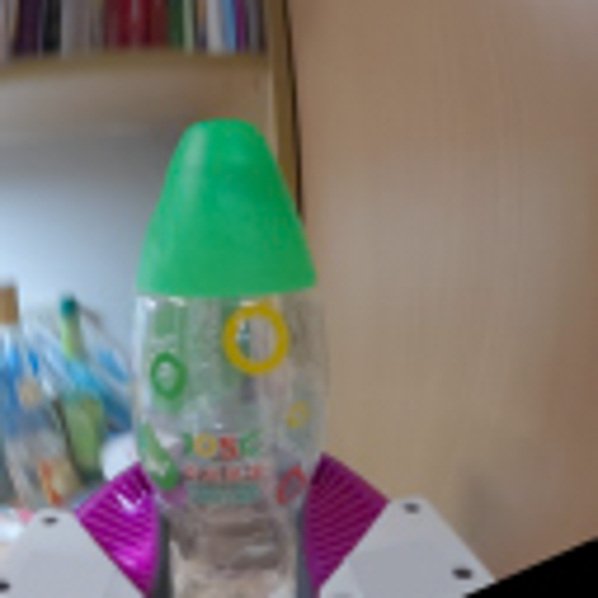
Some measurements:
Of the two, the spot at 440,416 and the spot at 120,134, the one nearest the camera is the spot at 440,416.
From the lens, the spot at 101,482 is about 425 millimeters away.
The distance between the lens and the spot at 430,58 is 186 millimeters.
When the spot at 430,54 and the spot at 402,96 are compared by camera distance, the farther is the spot at 402,96.
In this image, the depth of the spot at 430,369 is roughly 226 millimeters.
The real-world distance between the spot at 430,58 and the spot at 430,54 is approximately 3 millimeters.
